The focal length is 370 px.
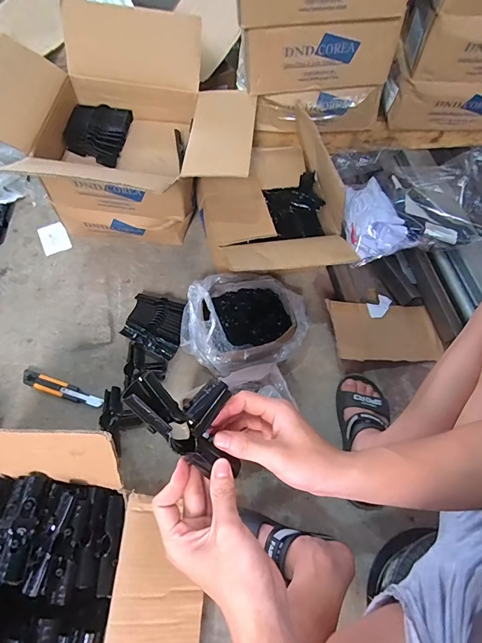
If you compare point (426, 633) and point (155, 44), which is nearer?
point (426, 633)

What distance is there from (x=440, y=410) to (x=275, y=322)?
38.8cm

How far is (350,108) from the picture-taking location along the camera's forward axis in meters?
0.86

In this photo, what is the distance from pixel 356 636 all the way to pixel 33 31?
66.14 inches

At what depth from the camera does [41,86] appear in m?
0.79

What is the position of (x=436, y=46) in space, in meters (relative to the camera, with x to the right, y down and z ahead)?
(0.408, -0.573, 0.777)

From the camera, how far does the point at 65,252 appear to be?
0.95 meters

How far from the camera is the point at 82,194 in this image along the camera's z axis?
0.80m

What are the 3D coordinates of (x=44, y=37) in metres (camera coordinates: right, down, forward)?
(-0.625, -0.904, 1.184)

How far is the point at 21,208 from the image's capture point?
996 millimetres

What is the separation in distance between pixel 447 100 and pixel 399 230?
322 millimetres

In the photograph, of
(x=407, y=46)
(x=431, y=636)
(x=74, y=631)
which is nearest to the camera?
(x=431, y=636)

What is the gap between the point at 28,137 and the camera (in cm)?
74.4

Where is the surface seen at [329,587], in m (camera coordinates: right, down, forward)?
(0.126, 0.380, 0.532)

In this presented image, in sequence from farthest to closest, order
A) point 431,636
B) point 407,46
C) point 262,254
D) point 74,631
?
point 407,46 > point 262,254 > point 74,631 > point 431,636

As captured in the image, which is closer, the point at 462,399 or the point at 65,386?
the point at 462,399

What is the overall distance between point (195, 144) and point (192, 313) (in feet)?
1.14

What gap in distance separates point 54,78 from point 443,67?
0.85 meters

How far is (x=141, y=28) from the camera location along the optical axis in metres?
0.73

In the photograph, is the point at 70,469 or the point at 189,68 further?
the point at 189,68

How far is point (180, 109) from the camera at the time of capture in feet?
2.90

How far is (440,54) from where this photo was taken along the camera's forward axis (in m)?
0.79

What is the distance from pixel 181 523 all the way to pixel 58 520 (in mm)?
310
